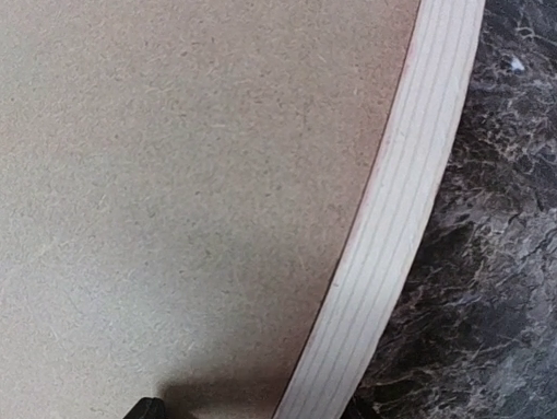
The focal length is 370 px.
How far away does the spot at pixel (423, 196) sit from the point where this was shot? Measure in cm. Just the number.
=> 8
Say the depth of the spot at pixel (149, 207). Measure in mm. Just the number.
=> 98
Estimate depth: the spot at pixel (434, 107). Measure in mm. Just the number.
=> 81
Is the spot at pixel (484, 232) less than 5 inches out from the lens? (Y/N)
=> Y
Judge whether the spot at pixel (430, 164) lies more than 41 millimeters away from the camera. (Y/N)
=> Y
